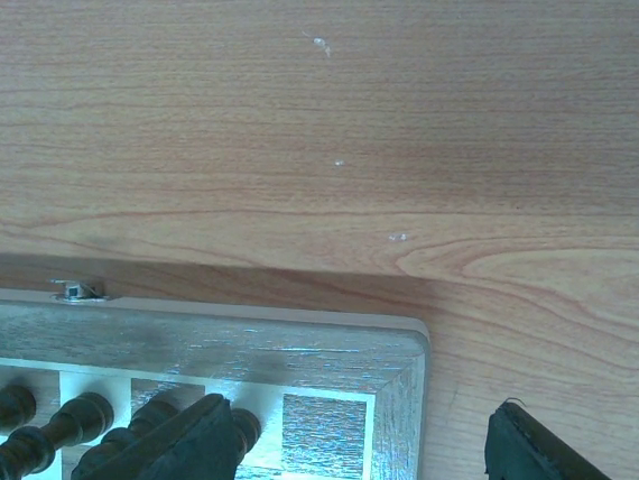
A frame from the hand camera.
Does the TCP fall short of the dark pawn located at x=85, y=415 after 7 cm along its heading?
no
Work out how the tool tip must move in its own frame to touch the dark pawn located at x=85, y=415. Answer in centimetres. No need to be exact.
10 cm to the left, 5 cm down, 5 cm forward
